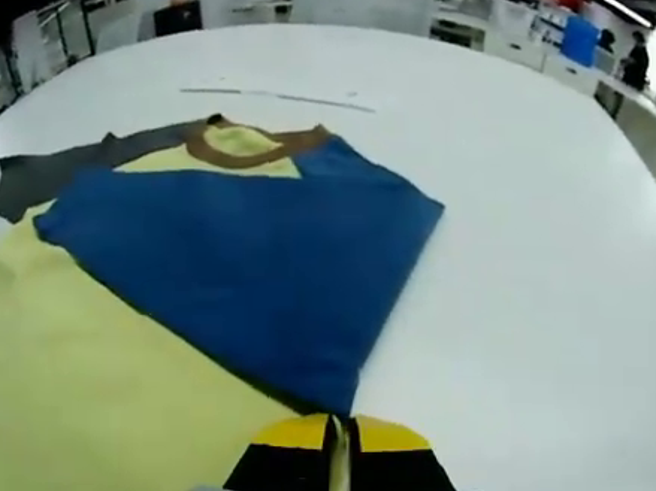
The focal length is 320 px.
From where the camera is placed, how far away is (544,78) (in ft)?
1.895

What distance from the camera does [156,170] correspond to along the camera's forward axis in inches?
9.36

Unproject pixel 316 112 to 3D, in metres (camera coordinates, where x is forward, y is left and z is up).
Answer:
(0.313, 0.013, 0.140)

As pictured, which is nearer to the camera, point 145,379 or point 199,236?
point 145,379

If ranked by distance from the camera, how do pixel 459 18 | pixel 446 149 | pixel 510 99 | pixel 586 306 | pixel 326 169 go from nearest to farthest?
pixel 586 306 → pixel 326 169 → pixel 446 149 → pixel 510 99 → pixel 459 18

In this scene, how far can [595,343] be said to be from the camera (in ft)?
0.440

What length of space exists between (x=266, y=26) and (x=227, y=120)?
2.546ft

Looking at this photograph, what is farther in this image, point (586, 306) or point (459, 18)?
point (459, 18)

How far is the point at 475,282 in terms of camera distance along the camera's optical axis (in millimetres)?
166

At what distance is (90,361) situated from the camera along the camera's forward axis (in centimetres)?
12.3

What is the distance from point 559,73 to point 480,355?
220.2 cm

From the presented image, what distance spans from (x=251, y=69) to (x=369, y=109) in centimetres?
24.7

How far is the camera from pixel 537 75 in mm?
582

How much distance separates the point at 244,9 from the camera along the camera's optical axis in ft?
6.826

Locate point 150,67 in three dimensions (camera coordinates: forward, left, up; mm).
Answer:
(562, 407, 417)

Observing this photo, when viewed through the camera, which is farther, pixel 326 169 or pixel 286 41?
pixel 286 41

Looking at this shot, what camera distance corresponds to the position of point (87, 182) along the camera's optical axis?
0.758 ft

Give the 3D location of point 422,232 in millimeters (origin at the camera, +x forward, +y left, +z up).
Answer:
(187, -57, 9)

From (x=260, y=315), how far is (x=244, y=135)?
0.184 metres

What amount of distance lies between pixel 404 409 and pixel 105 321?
0.161 metres

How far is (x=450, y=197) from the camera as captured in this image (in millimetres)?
217

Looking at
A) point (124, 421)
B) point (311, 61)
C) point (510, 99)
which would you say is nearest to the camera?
point (124, 421)

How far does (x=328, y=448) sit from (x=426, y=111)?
0.347 metres
